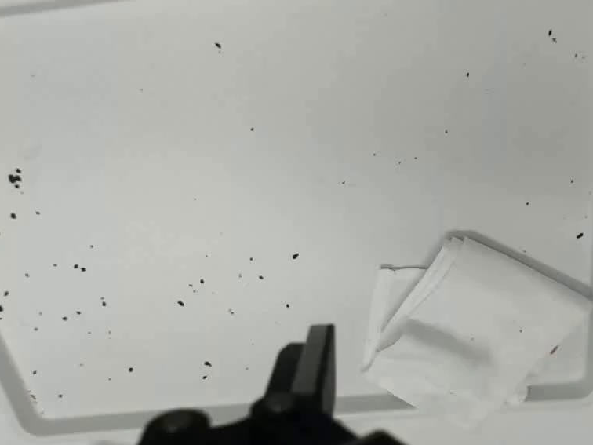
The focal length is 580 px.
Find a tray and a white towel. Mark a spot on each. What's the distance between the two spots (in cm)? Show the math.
Tray: at (170, 163), depth ≈ 51.5 cm
White towel: at (470, 320), depth ≈ 57.1 cm
Gap across the image ≈ 31.2 cm
Depth gap = 57.1 − 51.5 = 5.6 cm
Distance = √(gap across the image² + depth gap²) = √(31.2² + 5.6²) = 31.7 cm
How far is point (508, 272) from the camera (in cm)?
55.2
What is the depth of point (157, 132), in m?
0.502
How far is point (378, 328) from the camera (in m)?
0.591
